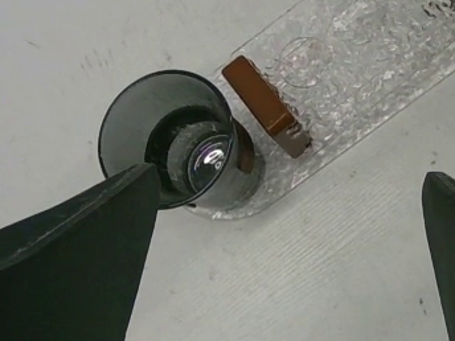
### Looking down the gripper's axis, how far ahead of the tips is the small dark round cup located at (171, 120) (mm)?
139 millimeters

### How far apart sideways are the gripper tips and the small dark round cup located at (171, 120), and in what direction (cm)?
8.7 centimeters left

